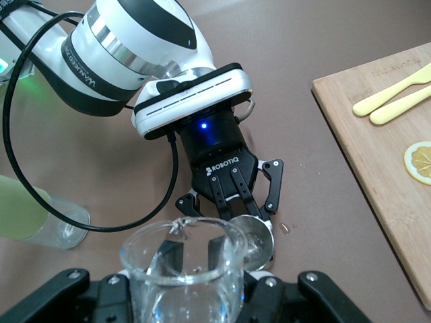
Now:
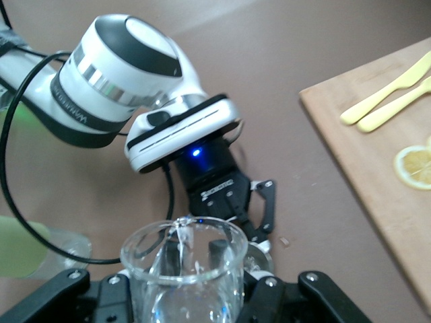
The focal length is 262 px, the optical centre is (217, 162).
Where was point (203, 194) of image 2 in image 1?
[207, 169]
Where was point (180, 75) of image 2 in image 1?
[193, 47]
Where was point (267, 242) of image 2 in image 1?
[269, 222]
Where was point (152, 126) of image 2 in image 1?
[161, 92]
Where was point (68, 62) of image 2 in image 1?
[81, 22]
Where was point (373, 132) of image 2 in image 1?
[384, 125]
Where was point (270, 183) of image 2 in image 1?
[278, 162]
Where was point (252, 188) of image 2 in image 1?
[259, 167]
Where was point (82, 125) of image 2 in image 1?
[91, 89]
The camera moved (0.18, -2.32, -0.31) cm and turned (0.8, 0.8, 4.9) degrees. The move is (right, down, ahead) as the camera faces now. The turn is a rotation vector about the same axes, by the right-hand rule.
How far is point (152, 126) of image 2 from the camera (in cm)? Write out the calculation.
Same point in image 1: (161, 92)
Lens distortion: small
Corrected for the turn = (161, 92) rotated by (-0.8, -0.8, -4.9) degrees = (152, 101)
Shift in y = 101 - 126 = -25 px
Pixels from centre = 101 - 162 = -61 px
Depth = (focal length · move down - pixels from centre · move ahead) / shift = (262 · (-2.32) - (-61) · (-0.31)) / (-25) = (-607.84 - 18.91) / (-25) = -626.75 / (-25) = 25.1 cm
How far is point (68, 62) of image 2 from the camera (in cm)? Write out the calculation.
Same point in image 1: (81, 22)
Lens distortion: small
Corrected for the turn = (81, 22) rotated by (-0.8, -0.8, -4.9) degrees = (66, 38)
Shift in y = 38 - 62 = -24 px
Pixels from centre = 38 - 162 = -124 px
Depth = (focal length · move down - pixels from centre · move ahead) / shift = (262 · (-2.32) - (-124) · (-0.31)) / (-24) = (-607.84 - 38.44) / (-24) = -646.28 / (-24) = 26.9 cm
